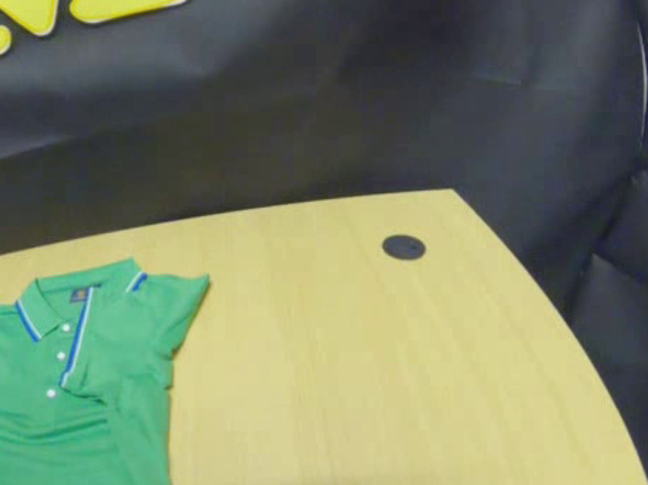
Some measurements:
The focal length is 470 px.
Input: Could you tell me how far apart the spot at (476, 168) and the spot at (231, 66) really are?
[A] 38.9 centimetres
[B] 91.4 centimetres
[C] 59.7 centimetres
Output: A
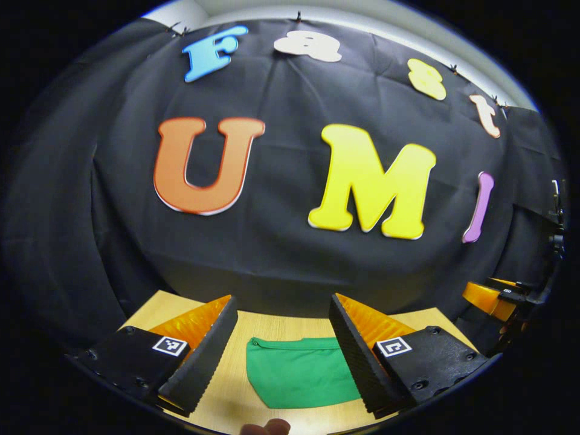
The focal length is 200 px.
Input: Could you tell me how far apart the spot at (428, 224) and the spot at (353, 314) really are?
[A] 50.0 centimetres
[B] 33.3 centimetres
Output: A
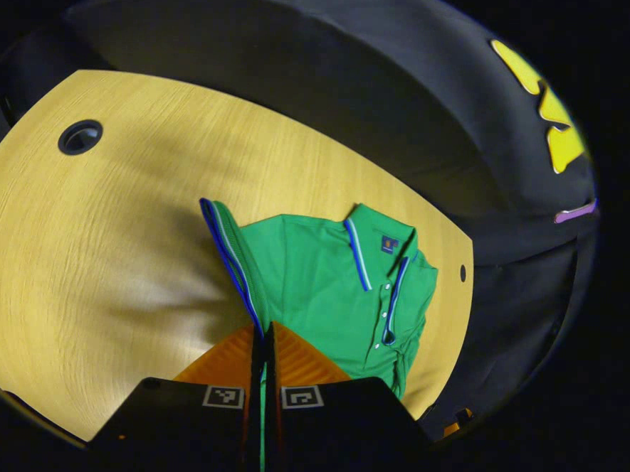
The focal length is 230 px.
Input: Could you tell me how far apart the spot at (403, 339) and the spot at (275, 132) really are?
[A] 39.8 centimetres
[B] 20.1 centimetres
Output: A
